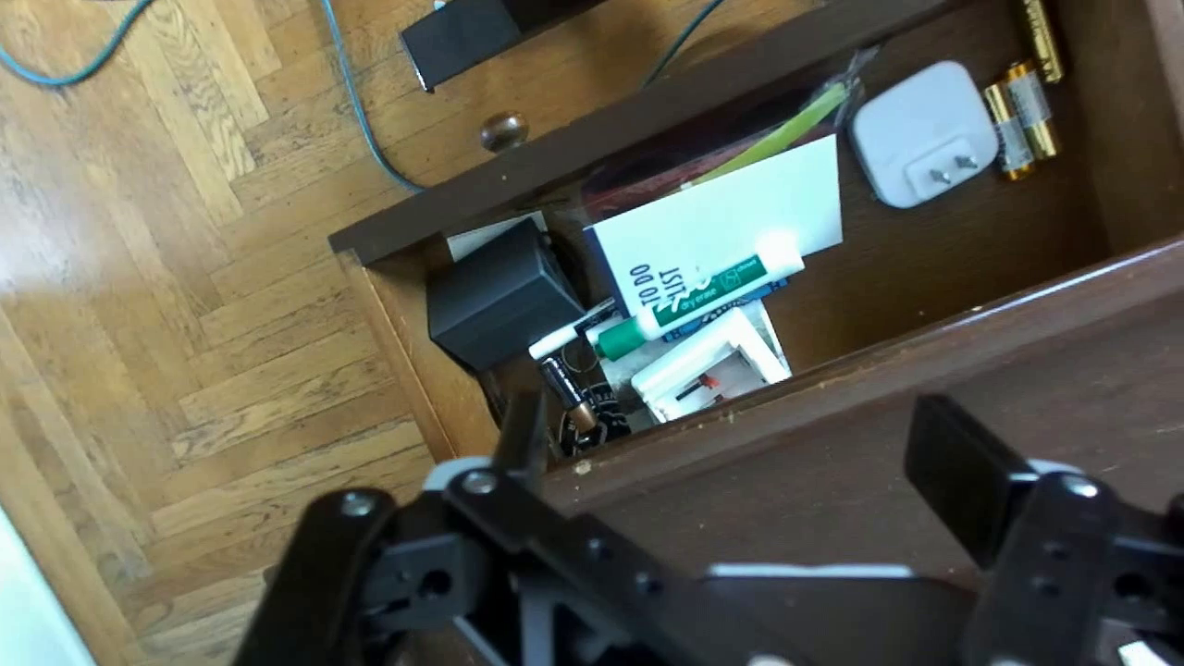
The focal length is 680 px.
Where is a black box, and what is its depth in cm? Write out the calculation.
Pixel: (499, 301)
Edges: (434, 343), (558, 265)
Span in the image = sqrt((558 - 434)^2 + (343 - 265)^2) = 146 px
True span ≈ 8.1 cm
Depth = focal length * true span / span in the image = 680 * 8.1 / 146 = 37.7 cm
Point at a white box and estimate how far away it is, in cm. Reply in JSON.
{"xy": [684, 355], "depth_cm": 35.9}
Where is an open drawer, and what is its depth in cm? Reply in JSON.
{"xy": [999, 250], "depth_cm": 35.8}
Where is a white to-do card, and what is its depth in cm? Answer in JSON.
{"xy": [740, 203], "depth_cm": 33.5}
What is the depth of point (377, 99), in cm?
92.1
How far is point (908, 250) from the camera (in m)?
0.364
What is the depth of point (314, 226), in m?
0.997
